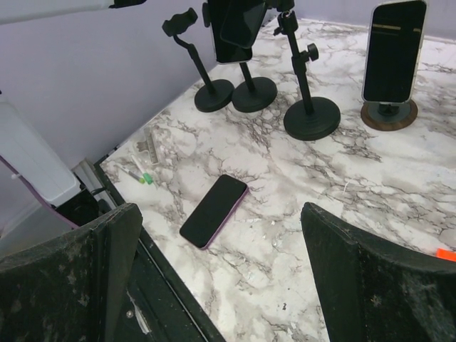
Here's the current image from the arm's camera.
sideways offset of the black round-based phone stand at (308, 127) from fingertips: 16.1 centimetres to the right
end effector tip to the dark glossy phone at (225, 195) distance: 38.4 centimetres
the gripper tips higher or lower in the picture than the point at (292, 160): lower
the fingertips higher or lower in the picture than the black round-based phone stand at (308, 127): lower
